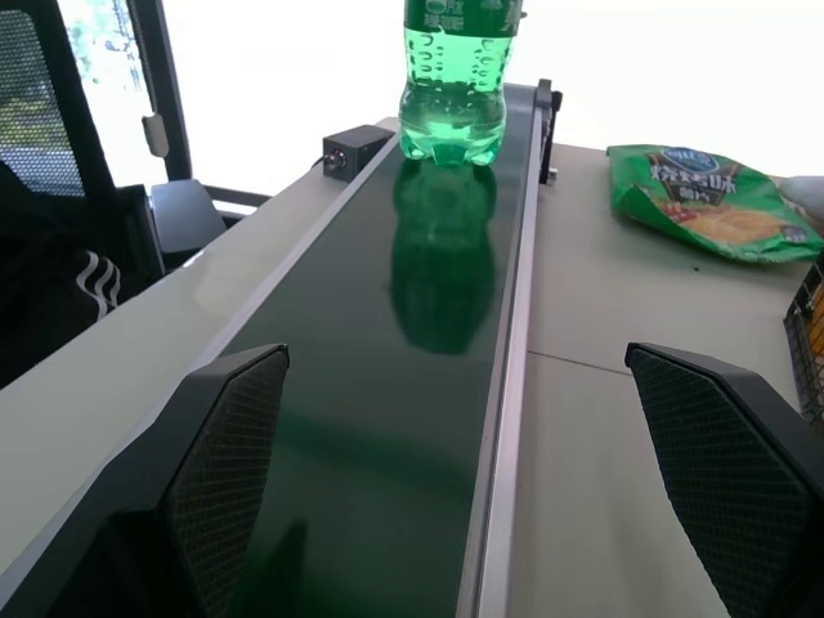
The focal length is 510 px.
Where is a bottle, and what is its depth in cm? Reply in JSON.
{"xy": [452, 76], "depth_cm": 27.3}
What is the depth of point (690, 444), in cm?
8.0
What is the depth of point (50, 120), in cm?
70.6
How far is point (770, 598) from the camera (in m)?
0.06
